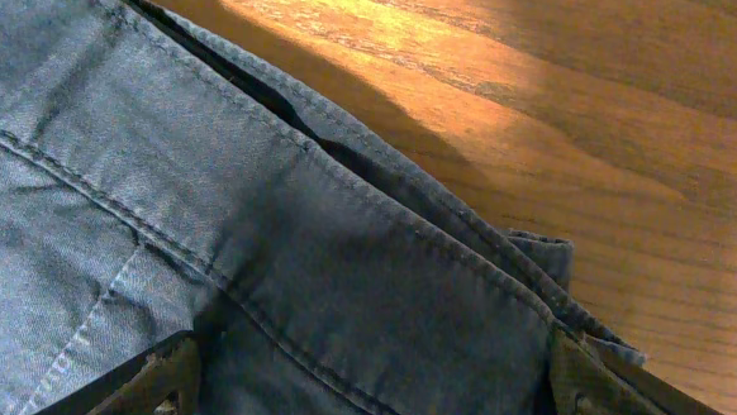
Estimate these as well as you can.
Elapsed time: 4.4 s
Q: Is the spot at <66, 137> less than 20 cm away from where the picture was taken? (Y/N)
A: Y
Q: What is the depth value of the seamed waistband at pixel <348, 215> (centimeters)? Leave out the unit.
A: 10.0
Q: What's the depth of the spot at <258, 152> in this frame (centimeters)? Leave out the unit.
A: 10.2
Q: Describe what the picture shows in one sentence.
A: A dark blue-grey piece of stitched fabric, which looks like a denim garment, lies on a brown wood-grain surface, with dark gripper parts at the bottom edge.
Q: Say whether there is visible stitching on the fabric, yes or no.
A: Yes, there are visible stitch lines.
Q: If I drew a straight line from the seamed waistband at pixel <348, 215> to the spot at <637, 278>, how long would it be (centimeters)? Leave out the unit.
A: 7.6
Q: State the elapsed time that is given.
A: The elapsed time is 4.4 s.
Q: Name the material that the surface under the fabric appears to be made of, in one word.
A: Wood
